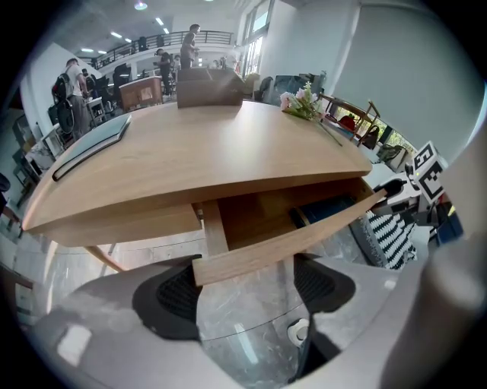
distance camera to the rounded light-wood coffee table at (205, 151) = 9.8 centimetres
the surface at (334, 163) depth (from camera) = 12.8 centimetres
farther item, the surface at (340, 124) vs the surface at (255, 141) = the surface at (340, 124)
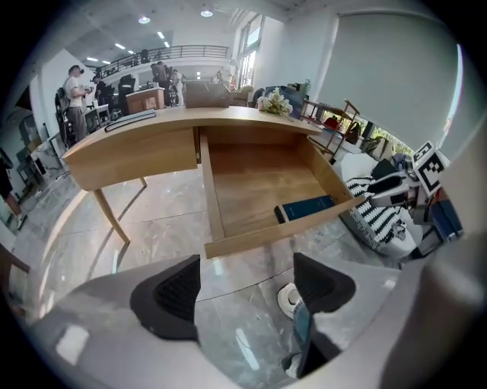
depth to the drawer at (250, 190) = 25.3 centimetres
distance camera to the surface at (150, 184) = 64.4 centimetres
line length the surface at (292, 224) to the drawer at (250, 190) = 13.1 centimetres
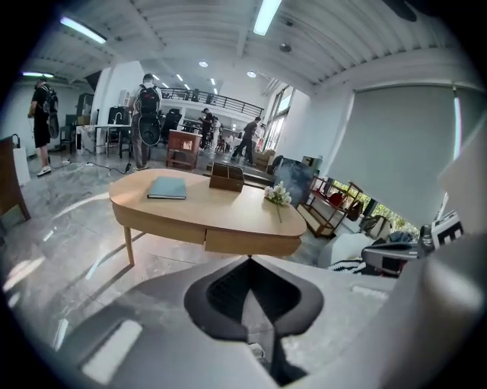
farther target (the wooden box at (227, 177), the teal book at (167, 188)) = the wooden box
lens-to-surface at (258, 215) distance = 49.2 centimetres
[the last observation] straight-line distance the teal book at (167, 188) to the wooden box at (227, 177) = 31.9 centimetres
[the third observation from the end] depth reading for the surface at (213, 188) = 7.5 centimetres
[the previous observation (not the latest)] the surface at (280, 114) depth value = 47.5 centimetres
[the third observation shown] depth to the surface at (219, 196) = 53.7 centimetres
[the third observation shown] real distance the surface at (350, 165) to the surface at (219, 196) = 189.4 centimetres
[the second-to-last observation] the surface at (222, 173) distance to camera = 26.2 centimetres
